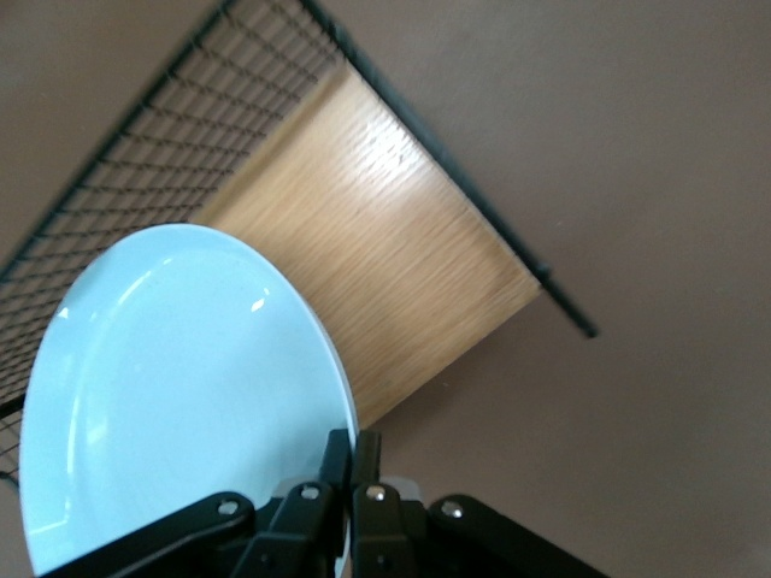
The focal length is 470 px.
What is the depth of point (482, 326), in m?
0.245
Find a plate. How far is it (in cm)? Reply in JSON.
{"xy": [188, 382], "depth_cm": 21.2}
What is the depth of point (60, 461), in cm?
22.8
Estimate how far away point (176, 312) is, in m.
0.215
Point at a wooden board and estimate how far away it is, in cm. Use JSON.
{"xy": [407, 277], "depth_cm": 24.7}
